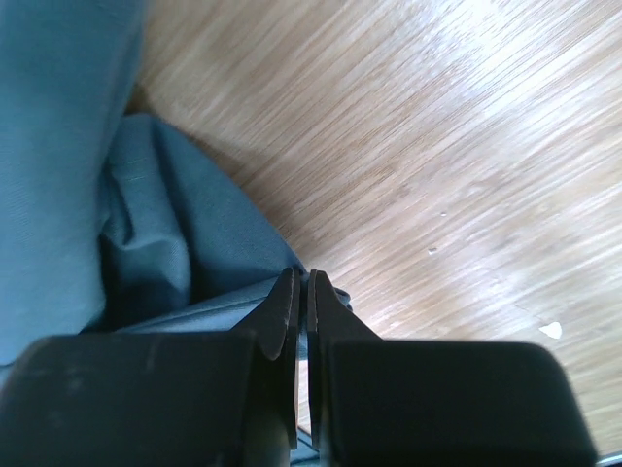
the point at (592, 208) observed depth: 16.1 cm
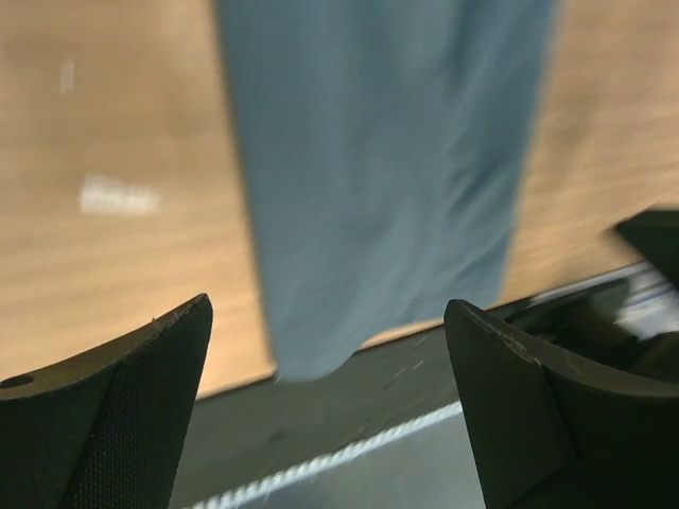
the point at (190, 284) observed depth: 23.5 cm
